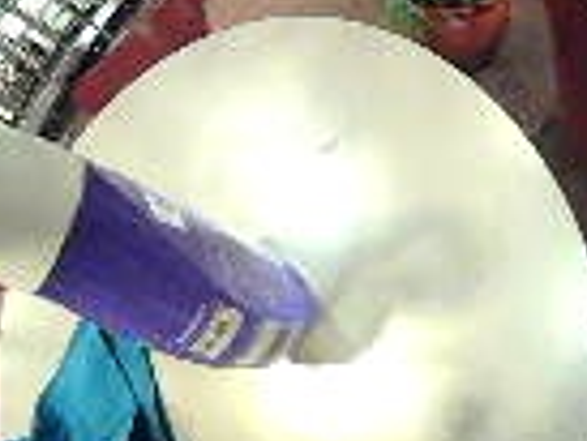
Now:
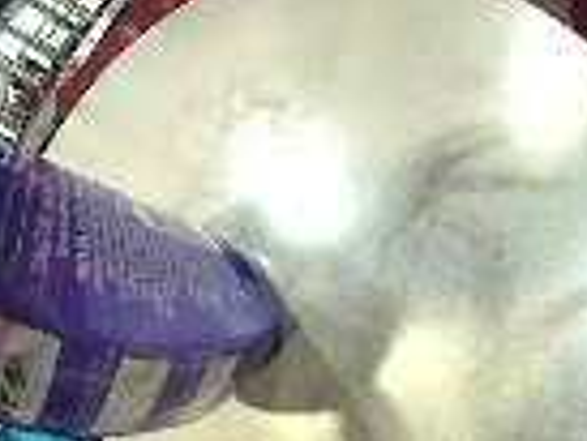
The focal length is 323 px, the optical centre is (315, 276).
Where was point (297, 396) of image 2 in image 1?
[324, 356]
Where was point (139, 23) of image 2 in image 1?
[154, 26]
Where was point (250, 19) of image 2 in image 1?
[284, 73]
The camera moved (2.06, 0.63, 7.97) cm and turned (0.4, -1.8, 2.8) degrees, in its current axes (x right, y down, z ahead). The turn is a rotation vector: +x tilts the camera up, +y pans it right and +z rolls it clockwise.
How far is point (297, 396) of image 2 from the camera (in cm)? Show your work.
Match in image 1: (324, 356)
Lens distortion: small
With the camera's turn undone = (324, 356) rotated by (-0.4, 1.8, -2.8) degrees = (338, 358)
Shift in x = 338 - 297 = 41 px
Pixels from centre = 338 - 315 = 23 px
Depth = (focal length · move right - pixels from centre · move ahead) / shift = (323 · 2.06 - 23 · 7.97) / 41 = (665.38 - 183.31) / 41 = 482.07 / 41 = 11.8 cm
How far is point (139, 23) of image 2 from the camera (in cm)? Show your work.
Match in image 1: (154, 26)
Lens distortion: too large to triangulate
Depth ≈ 57.1 cm
